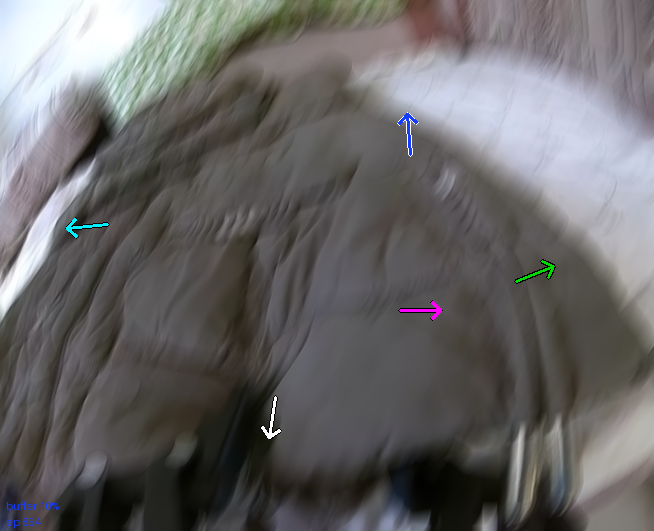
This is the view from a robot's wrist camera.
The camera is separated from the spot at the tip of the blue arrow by 318 mm.
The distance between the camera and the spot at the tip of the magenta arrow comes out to 86 mm.
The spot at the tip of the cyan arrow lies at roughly 346 mm from the camera.
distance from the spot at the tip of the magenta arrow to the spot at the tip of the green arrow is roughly 43 mm
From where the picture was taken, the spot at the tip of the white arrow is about 84 mm away.
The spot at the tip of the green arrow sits 83 mm from the camera.
